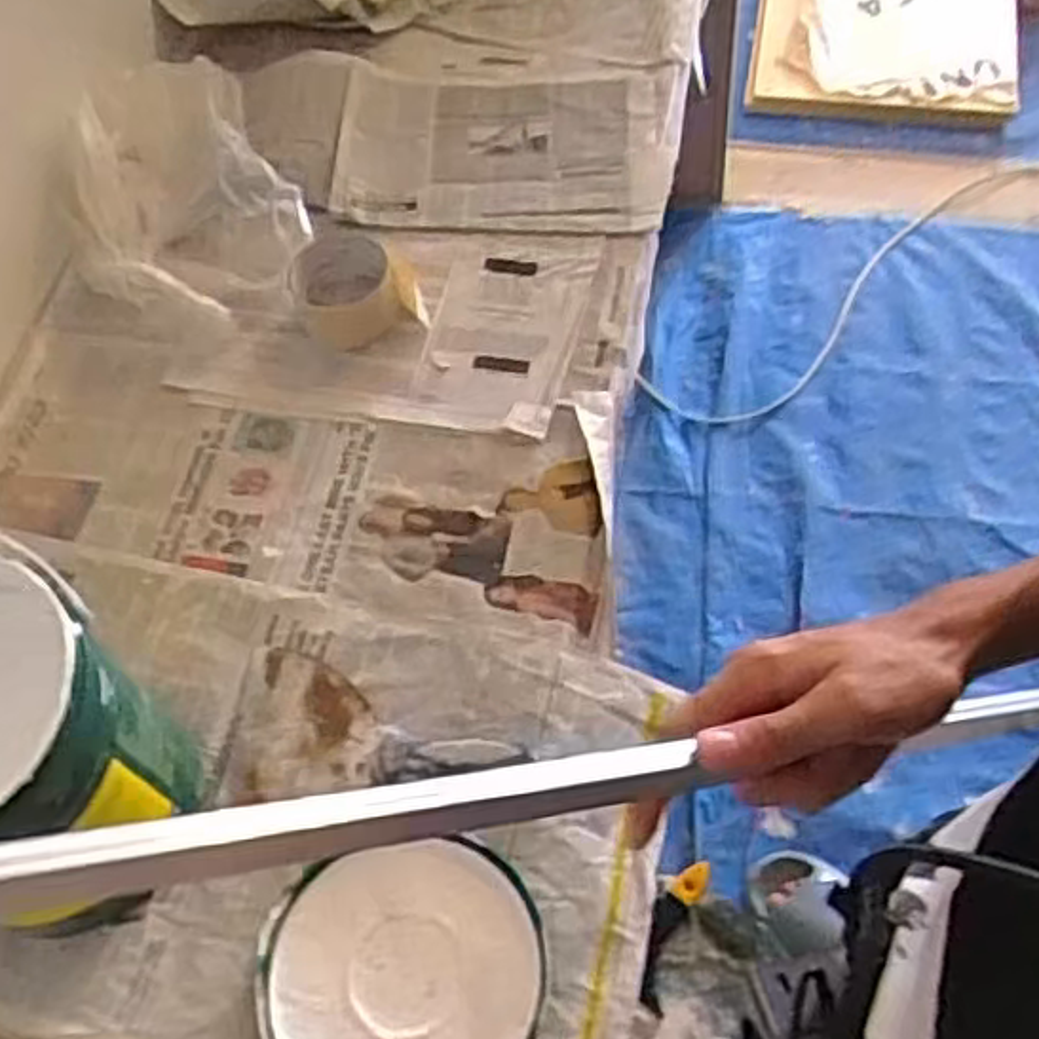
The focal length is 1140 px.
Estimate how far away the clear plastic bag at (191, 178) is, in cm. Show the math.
Endpoints: (196, 58), (196, 329)
Physical span ≈ 22.5 cm
Span in pixels = 329 - 58 = 271 px
Distance = focal length · physical span / span in pixels = 1140 · 22.5 / 271 = 94.6 cm
